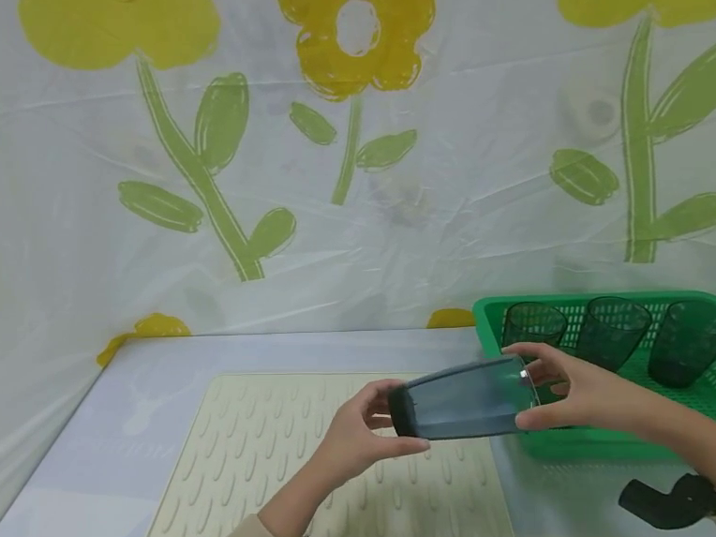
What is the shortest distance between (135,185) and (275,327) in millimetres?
341

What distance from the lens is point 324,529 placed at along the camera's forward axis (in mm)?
471

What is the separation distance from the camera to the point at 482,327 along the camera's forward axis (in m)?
0.61

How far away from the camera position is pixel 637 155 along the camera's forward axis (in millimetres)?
637

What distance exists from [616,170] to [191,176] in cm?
60.2

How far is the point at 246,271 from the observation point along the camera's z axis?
70.8cm

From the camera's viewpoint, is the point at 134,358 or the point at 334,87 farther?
the point at 134,358

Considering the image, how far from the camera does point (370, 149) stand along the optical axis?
0.61 metres

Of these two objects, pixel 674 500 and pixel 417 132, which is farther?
pixel 417 132

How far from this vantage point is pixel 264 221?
66.6 cm

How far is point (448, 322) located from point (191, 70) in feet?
1.88

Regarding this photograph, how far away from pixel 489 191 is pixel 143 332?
2.081ft

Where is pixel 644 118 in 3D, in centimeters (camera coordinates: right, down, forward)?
(37.6, -21.9, 60.9)

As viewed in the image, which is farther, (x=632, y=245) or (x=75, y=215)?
(x=632, y=245)

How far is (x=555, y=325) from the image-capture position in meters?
0.59

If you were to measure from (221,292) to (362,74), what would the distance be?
424 millimetres

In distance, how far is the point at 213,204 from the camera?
25.50 inches

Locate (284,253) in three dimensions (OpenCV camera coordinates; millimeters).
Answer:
(-118, -27, 695)

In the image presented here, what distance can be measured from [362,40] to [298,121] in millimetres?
130

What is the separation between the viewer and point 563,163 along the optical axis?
25.13 inches

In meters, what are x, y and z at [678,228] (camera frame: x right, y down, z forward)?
(0.462, -0.064, 0.664)

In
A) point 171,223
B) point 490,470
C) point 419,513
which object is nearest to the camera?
point 419,513

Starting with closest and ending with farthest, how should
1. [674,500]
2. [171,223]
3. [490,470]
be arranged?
[674,500] < [490,470] < [171,223]
